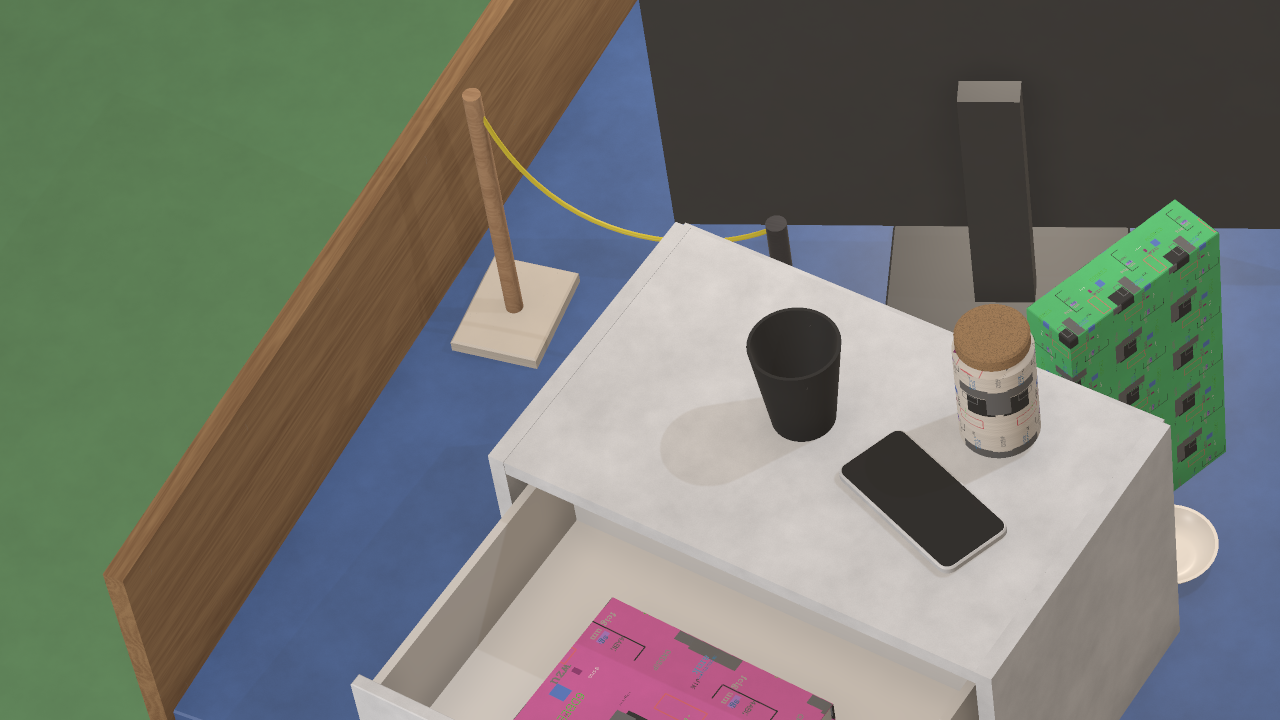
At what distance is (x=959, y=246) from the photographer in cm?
446.7

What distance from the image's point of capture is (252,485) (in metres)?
4.254

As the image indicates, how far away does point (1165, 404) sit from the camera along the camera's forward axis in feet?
13.680

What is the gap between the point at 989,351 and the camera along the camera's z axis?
3863 mm

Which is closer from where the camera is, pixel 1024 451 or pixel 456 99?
pixel 1024 451

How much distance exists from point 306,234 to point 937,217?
1.219 metres

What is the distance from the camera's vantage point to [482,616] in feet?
13.259

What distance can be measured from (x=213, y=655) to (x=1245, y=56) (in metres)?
1.047

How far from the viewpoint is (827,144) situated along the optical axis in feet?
14.163

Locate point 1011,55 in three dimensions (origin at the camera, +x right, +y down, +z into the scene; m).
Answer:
(0.323, -0.265, 4.201)

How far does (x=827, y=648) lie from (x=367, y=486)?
0.557m

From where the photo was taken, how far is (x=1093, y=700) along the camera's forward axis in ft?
13.261

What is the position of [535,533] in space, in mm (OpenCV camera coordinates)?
(-88, 146, 4070)

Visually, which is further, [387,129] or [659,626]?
[387,129]

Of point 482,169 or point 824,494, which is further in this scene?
point 482,169

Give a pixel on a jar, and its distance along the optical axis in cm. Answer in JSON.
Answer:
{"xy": [996, 381], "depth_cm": 387.1}

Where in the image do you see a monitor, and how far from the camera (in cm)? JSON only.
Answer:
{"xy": [969, 127], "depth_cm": 424.0}

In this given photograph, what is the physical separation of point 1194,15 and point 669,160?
20.18 inches

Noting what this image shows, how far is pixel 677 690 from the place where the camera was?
12.991ft
